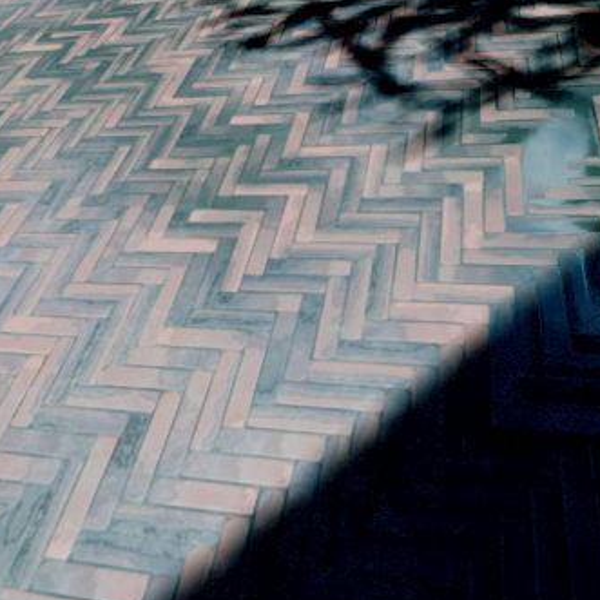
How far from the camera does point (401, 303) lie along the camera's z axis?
2.12 m

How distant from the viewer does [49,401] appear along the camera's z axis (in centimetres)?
226

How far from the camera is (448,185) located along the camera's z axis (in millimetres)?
2391

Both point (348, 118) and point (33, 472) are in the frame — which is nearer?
point (33, 472)

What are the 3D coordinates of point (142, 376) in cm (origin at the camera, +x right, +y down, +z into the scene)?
(-55, 24, 222)

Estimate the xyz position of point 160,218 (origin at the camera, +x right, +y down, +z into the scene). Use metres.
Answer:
(-0.63, -0.39, 2.69)

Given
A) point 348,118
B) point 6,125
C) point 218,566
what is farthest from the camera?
point 6,125

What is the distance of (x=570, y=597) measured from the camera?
1532 mm

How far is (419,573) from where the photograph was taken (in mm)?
1651

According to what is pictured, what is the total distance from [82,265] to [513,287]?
1797mm

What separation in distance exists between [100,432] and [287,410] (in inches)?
25.1

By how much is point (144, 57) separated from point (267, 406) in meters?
2.66

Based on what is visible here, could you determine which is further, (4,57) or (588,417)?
(4,57)

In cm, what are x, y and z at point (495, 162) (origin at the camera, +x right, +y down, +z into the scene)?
(86, -60, 240)

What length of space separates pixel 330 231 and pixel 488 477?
111 centimetres

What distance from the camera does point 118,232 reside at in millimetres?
2699

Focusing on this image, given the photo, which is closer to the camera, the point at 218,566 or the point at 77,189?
the point at 218,566

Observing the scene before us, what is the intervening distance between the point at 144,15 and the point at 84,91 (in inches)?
36.6

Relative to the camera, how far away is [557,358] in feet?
6.11

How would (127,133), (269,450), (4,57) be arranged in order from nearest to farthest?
1. (269,450)
2. (127,133)
3. (4,57)

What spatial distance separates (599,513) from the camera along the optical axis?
161 cm

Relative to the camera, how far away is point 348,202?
8.12 feet

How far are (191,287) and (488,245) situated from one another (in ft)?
3.89
